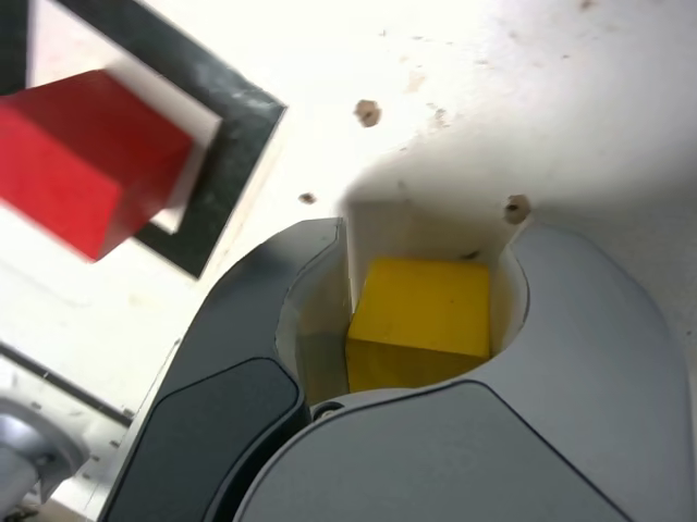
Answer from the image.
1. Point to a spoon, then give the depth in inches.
Can't see any spoon
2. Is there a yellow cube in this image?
Yes
